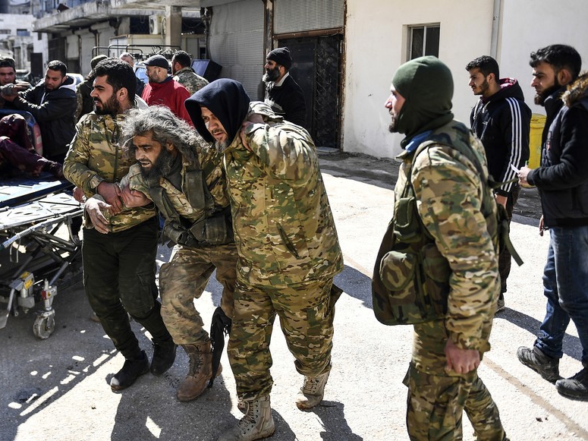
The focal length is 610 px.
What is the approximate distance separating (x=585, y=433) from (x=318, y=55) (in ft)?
34.7

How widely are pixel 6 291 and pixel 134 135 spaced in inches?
70.0

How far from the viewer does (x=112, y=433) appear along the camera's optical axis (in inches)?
122

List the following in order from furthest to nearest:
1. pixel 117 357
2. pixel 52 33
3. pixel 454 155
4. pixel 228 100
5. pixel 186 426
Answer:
1. pixel 52 33
2. pixel 117 357
3. pixel 186 426
4. pixel 228 100
5. pixel 454 155

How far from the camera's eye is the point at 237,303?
9.77ft

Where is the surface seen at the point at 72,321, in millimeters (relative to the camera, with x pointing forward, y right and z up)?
(4508, -1630, -742)

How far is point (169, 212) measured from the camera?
3185 mm

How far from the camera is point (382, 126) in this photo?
1136cm

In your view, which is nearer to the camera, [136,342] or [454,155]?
[454,155]

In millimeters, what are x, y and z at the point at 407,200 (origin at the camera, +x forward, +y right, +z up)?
(2163, 403, 73)

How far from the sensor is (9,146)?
5.19 meters

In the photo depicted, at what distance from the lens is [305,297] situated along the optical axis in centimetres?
288

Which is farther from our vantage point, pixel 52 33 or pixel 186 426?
pixel 52 33

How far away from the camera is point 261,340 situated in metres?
2.97

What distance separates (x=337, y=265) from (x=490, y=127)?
1.93 m

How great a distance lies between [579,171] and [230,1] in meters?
14.1

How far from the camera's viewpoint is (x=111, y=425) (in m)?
3.18

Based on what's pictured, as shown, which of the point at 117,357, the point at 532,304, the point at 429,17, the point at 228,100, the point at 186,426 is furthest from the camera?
the point at 429,17

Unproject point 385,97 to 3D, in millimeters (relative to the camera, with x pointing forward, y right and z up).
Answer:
(11099, 1655, 2234)

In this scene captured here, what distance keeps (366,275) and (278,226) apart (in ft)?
8.96

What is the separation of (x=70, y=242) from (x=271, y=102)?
6.79ft

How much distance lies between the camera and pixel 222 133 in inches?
107

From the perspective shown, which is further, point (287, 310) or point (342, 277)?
point (342, 277)
